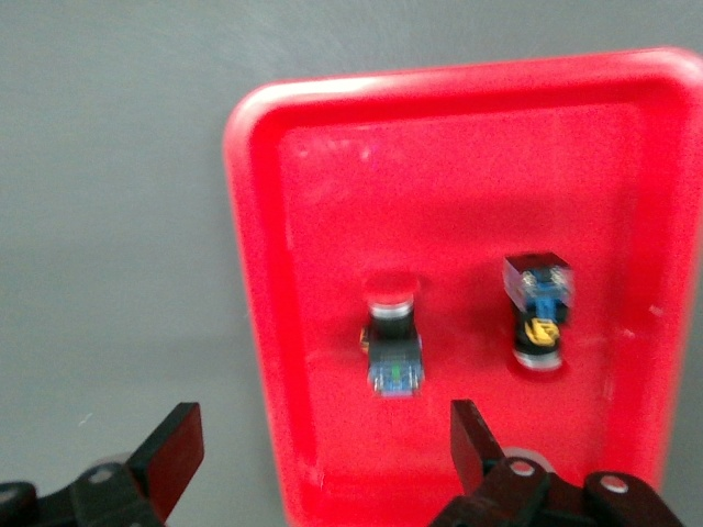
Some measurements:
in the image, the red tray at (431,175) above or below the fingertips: Above
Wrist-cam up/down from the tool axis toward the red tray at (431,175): Up
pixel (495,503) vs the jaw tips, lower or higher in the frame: Lower
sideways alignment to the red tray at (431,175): Right: 0.058 m
